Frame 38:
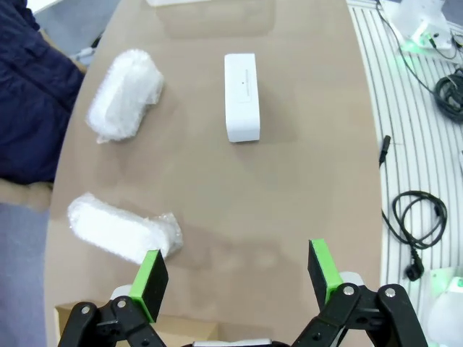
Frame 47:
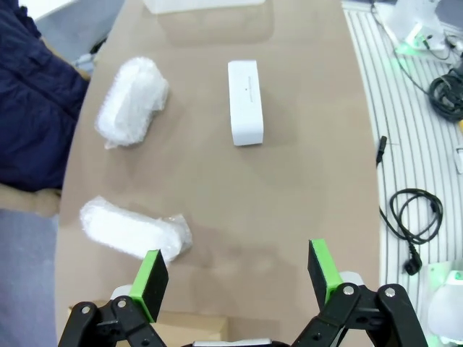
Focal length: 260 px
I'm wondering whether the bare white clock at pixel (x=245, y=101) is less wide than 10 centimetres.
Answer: Yes
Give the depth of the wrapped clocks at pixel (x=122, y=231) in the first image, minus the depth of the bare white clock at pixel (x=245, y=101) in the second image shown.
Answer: -6.4 centimetres
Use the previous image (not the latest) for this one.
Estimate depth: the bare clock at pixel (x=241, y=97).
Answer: 36.0 centimetres
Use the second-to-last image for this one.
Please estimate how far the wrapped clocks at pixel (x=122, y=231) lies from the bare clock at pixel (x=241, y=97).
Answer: 24.6 centimetres
